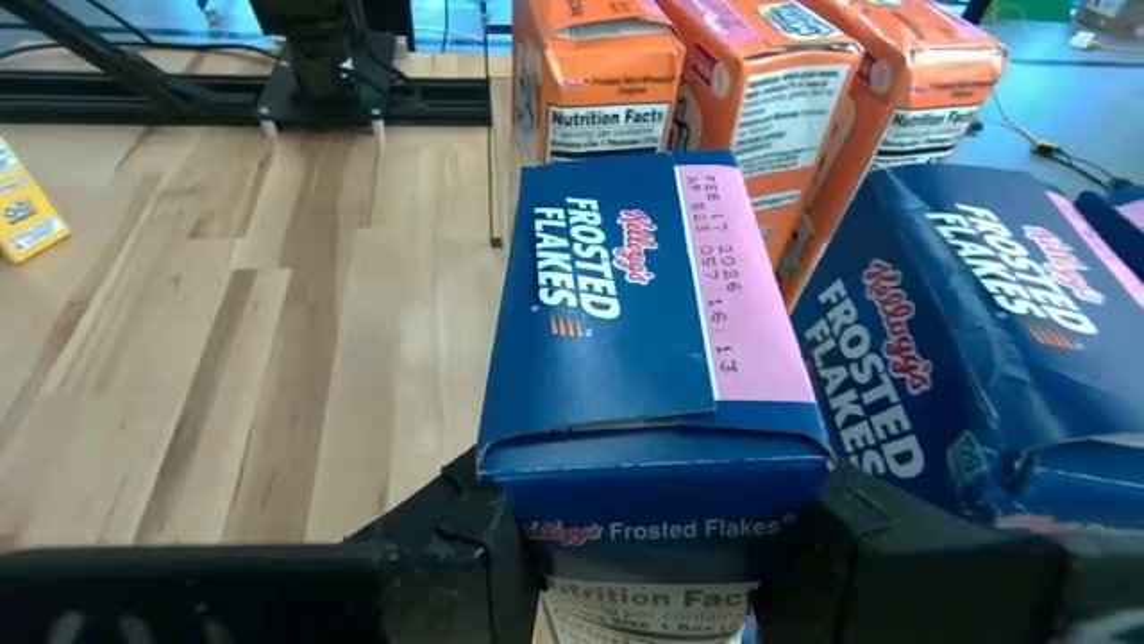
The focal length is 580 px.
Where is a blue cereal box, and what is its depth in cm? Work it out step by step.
Position in the image: (653, 448)
Opposite edges: (487, 398), (812, 398)
Size in the image = 812 - 487 = 325 px
Physical size ≈ 4.1 cm
Depth = focal length · physical size / size in the image = 580 · 4.1 / 325 = 7.3 cm
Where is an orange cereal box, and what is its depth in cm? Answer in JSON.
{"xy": [597, 50], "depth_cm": 15.5}
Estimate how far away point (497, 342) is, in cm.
8.1
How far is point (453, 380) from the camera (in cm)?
40.4
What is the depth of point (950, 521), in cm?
6.2
